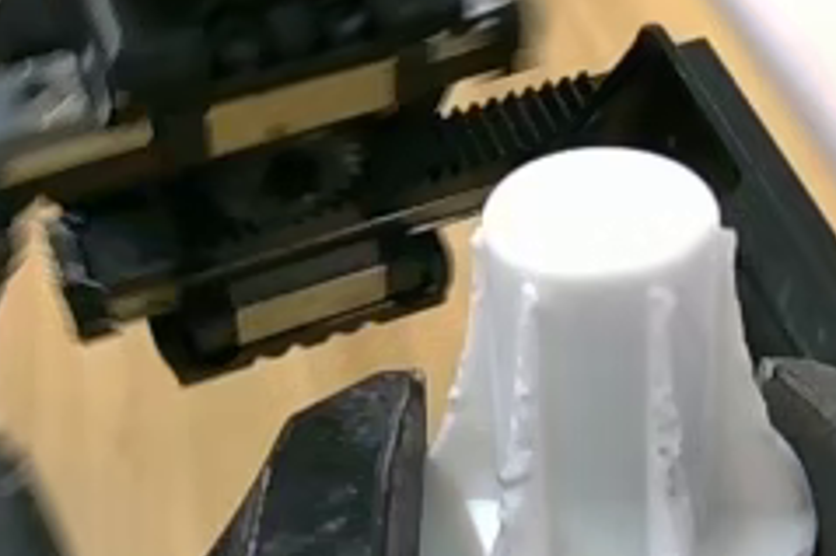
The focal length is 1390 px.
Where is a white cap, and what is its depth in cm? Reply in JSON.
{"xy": [617, 526], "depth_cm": 8.0}
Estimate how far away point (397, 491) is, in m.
0.081
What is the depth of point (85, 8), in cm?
13.1
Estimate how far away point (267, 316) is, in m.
0.152
